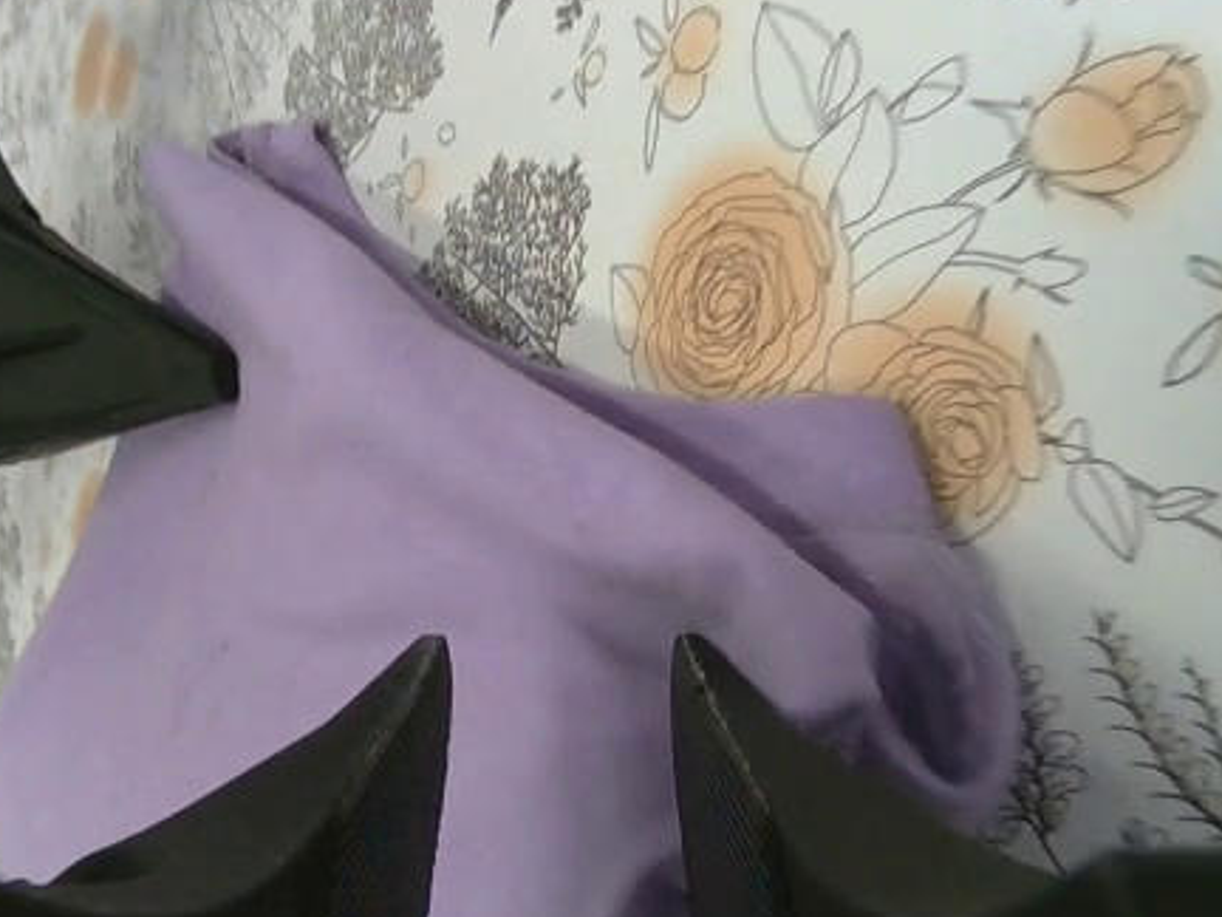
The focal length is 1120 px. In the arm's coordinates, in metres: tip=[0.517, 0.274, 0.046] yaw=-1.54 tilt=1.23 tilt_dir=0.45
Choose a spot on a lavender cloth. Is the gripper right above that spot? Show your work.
Lavender cloth: pixel (403, 482)
Where the gripper would land: (661, 662)
Offset right in the picture ≈ -0.058 m
Offset up in the picture ≈ 0.034 m
Picture right, in the arm's axes = (cos(yaw), sin(yaw)) = (cos(-1.54), sin(-1.54)) = (0.031, -1.000)
Picture up, in the arm's axes = (-sin(yaw), cos(yaw)) = (1.000, 0.031)
Move = offset right × picture right + offset up × picture up = -0.058 × (0.031, -1.000) + 0.034 × (1.000, 0.031) = (0.032, 0.059) m
Goal = tip + move = (0.517, 0.274) + (0.032, 0.059) = (0.549, 0.333) m
Length of the move = √(0.032² + 0.059²) = 0.067 m
Lined up (within 0.02 m)? 0.067 ≥ 0.02, so no
